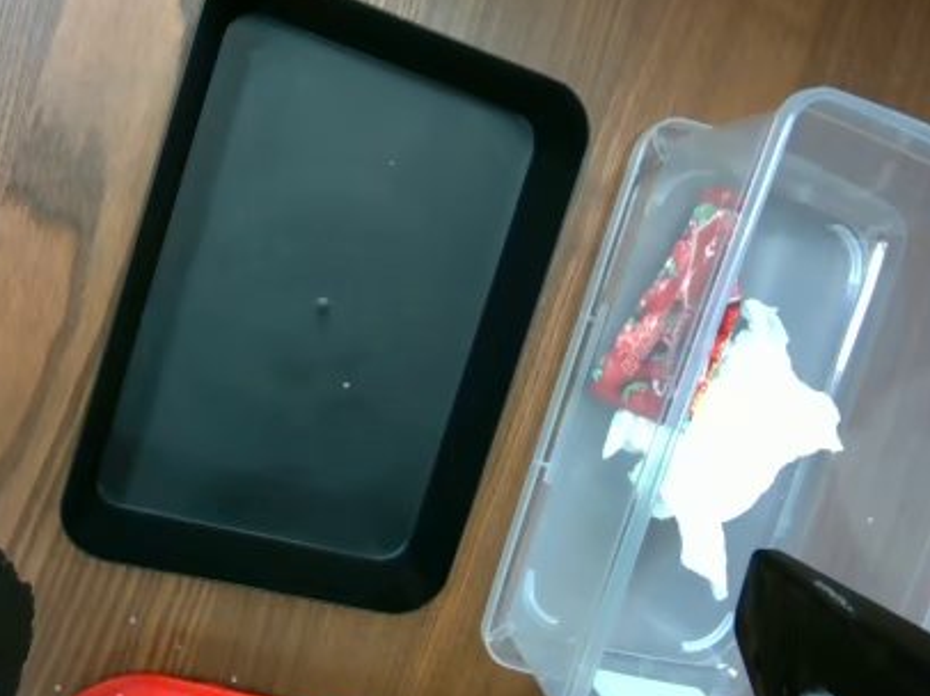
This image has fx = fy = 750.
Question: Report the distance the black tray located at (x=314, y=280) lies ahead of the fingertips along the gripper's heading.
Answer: 27.3 cm from the fingertips.

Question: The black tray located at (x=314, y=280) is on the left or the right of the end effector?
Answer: Should be left.

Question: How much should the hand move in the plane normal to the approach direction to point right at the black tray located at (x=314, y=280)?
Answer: The gripper should go 3.6 cm to the left and 7.1 cm down.

